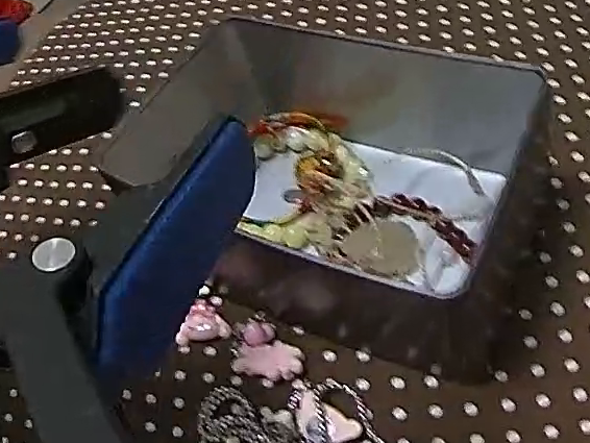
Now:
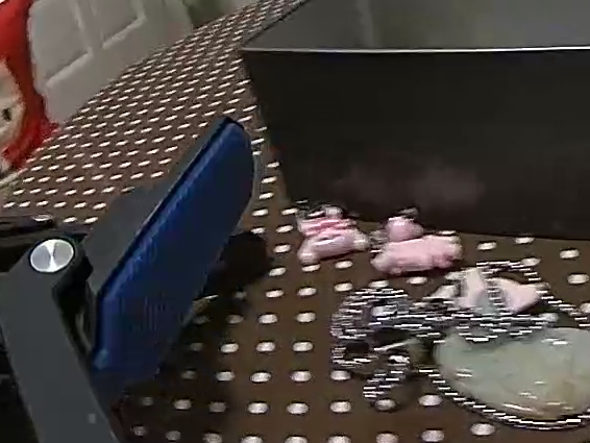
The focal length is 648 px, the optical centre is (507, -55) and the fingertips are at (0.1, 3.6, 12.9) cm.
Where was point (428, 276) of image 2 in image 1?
[275, 384]
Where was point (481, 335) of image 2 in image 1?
out of view
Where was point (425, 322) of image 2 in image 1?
[266, 439]
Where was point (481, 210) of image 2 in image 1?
[328, 320]
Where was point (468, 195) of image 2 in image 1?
[320, 305]
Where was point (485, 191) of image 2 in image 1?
[334, 304]
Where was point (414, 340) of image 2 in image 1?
out of view
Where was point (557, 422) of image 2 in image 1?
out of view
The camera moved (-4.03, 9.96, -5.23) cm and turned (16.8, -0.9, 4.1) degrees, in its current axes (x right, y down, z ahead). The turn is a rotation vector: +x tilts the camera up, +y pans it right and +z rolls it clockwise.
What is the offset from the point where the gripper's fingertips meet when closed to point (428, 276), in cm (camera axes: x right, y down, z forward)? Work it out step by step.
Same point in image 1: (275, 384)
Lens distortion: too large to triangulate
Depth ~ 17.8 cm
Right of the camera ~ -2.4 cm
Down from the camera ~ 10.1 cm
Offset = (right, down, depth) - fingertips = (-2.4, 10.1, 17.8) - (0.1, 3.6, 12.9) = (-2.5, 6.5, 4.9) cm
Between the fingers? no
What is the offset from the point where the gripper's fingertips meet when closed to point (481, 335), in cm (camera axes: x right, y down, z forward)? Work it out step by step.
Same point in image 1: out of view, so can't triangulate
Depth ~ 14.4 cm
Right of the camera ~ -0.7 cm
Down from the camera ~ 10.0 cm
Offset = (right, down, depth) - fingertips = (-0.7, 10.0, 14.4) - (0.1, 3.6, 12.9) = (-0.8, 6.4, 1.5) cm
Between the fingers? no
